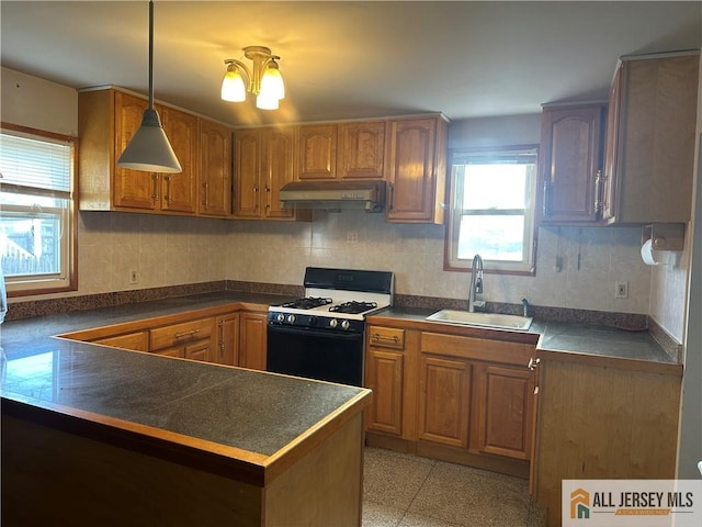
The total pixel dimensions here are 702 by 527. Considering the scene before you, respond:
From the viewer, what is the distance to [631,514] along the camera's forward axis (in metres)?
2.22

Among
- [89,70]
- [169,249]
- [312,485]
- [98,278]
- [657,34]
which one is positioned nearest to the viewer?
[312,485]

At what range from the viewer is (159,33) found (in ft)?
6.81

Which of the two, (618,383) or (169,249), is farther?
(169,249)

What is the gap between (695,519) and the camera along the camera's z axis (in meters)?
2.03

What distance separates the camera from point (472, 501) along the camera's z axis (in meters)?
2.62

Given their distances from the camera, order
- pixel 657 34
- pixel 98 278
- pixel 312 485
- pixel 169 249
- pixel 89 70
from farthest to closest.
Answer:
pixel 169 249
pixel 98 278
pixel 89 70
pixel 657 34
pixel 312 485

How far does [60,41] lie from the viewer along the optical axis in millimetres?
2209

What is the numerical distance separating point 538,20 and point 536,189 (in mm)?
1382

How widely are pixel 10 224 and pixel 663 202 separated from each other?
3.33m

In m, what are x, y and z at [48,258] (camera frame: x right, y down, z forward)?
(-1.81, -0.03, 2.91)

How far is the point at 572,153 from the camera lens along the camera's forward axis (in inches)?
114

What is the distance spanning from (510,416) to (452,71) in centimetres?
195

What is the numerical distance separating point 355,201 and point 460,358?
1.24 meters

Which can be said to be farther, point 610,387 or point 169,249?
point 169,249

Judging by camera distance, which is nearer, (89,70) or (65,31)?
(65,31)

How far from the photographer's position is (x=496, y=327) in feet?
9.49

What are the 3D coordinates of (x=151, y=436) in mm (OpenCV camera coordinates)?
(-485, 421, 1188)

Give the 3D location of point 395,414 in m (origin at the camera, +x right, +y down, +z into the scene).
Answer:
(0.29, 0.98, 3.15)

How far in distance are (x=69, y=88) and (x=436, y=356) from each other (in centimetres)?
275

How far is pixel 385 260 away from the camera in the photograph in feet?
12.3

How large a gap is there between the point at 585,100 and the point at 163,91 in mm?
2520

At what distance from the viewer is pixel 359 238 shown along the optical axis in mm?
3828
